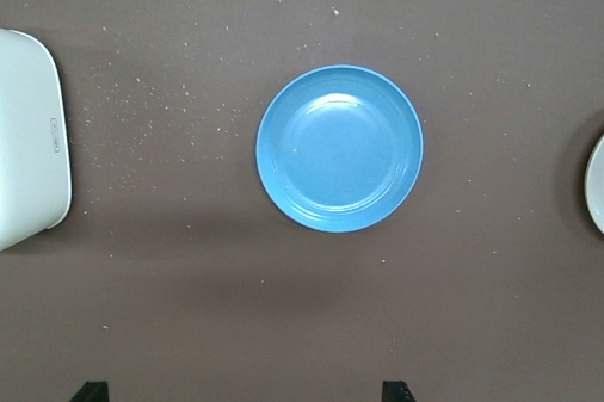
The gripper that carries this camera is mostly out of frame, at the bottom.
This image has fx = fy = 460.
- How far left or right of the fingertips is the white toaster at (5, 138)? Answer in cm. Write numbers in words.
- left by twenty-four centimetres
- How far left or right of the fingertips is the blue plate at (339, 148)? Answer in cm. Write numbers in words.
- right by nine centimetres
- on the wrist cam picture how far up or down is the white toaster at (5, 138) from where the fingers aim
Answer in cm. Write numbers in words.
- up by eleven centimetres
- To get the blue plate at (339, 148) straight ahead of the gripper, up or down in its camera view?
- up
